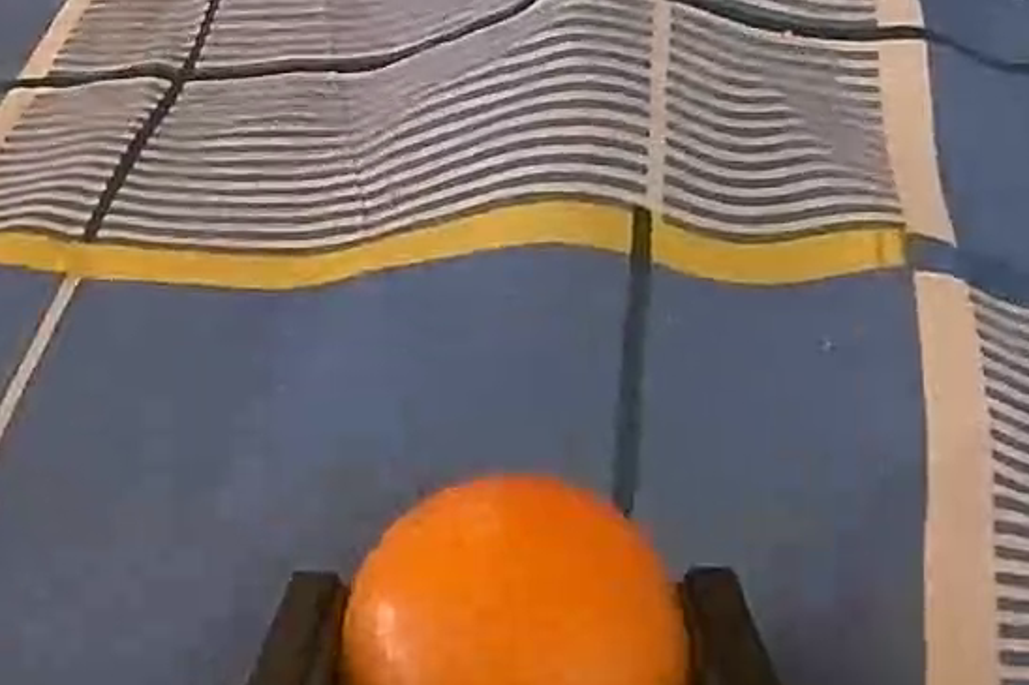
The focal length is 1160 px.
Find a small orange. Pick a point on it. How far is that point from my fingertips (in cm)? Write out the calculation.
Where the fingertips would meet: pixel (519, 612), depth ≈ 12.9 cm
Small orange: pixel (517, 650), depth ≈ 9.6 cm
Forward = object depth − fingertip depth = 9.6 − 12.9 = -3.3 cm
Right of the fingertips ≈ 0.0 cm
Down from the fingertips ≈ -0.6 cm
Straight-line distance = √(forward² + right² + down²) = √((-3.3)² + 0.0² + (-0.6)²) = 3.4 cm
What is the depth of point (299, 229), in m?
0.18
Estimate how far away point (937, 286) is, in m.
0.15
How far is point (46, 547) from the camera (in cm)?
14.4
